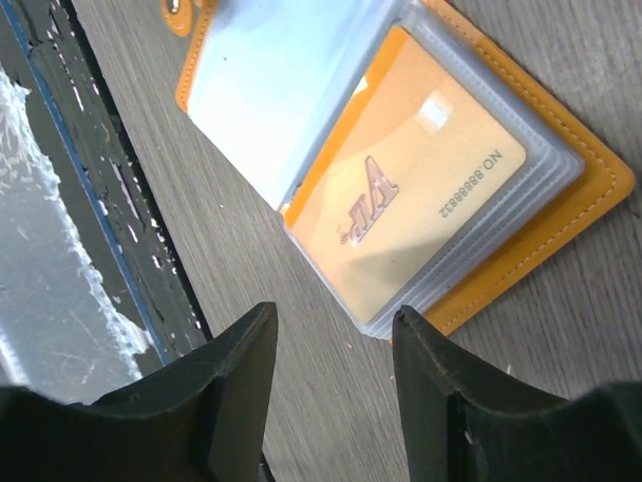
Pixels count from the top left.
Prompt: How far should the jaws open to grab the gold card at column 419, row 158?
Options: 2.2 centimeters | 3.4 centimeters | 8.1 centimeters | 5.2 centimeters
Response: 5.2 centimeters

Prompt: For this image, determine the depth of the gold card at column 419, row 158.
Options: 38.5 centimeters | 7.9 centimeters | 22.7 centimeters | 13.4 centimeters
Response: 13.4 centimeters

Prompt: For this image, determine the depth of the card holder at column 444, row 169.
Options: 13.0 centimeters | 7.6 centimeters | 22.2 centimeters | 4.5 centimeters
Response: 13.0 centimeters

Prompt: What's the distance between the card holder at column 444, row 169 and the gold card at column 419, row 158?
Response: 0.8 centimeters

